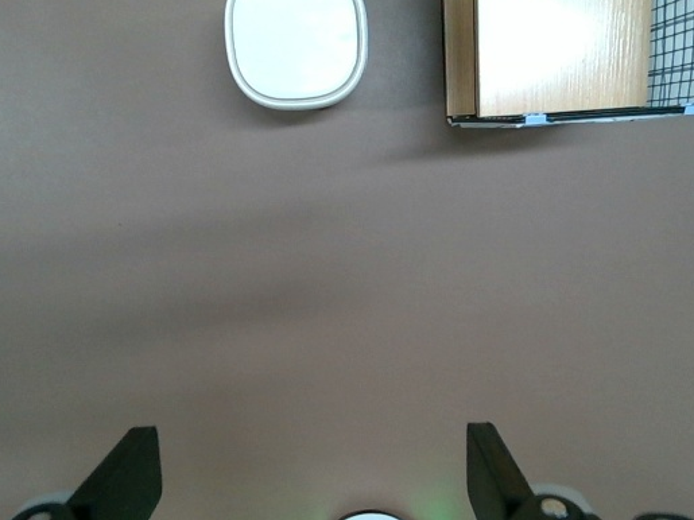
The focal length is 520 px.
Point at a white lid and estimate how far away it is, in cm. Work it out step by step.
Location: (295, 11)
Edge pixels: (225, 34), (367, 34)
Apparent span = 367 - 225 = 142 px
Real span ≈ 13.0 cm
Depth = focal length · real span / apparent span = 520 · 13.0 / 142 = 47.6 cm
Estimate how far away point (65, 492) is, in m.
0.728
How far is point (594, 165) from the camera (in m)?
0.643
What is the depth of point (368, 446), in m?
0.720
